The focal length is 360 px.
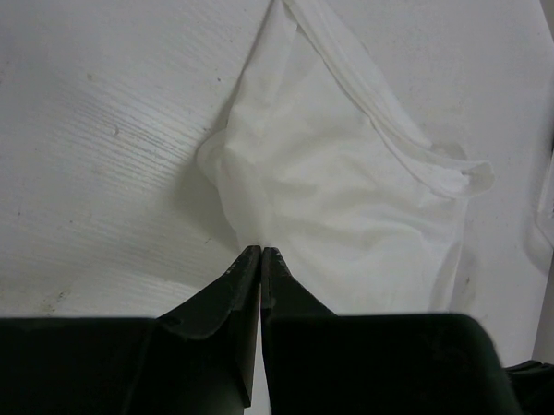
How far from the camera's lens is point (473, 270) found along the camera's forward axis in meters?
0.455

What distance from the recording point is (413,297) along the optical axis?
355 millimetres

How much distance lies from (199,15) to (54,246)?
13.7 cm

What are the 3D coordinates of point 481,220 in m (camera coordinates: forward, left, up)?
(0.458, -0.261, -0.017)

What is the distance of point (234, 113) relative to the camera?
20.7 centimetres

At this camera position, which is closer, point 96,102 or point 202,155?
point 96,102

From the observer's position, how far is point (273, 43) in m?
0.222

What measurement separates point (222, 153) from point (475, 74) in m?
0.353

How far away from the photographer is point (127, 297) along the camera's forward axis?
179 millimetres

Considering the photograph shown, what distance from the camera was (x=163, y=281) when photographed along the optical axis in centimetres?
19.0

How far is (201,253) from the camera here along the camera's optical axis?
20.4 cm

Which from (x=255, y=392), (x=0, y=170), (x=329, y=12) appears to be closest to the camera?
(x=255, y=392)

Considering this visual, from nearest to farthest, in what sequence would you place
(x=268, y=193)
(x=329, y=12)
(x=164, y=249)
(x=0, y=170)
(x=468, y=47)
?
(x=0, y=170), (x=164, y=249), (x=268, y=193), (x=329, y=12), (x=468, y=47)

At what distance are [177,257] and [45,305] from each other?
64 millimetres

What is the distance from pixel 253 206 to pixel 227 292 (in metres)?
0.127

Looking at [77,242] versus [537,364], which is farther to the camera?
[537,364]

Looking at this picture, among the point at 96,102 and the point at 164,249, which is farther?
the point at 164,249

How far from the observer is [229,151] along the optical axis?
205 millimetres

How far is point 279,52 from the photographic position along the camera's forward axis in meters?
0.225

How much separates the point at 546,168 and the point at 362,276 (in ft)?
1.725

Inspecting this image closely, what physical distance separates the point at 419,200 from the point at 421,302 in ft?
0.350

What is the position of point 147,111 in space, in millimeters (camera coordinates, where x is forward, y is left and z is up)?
(178, 64, 48)

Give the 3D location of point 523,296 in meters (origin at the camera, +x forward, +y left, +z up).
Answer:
(0.603, -0.415, -0.150)
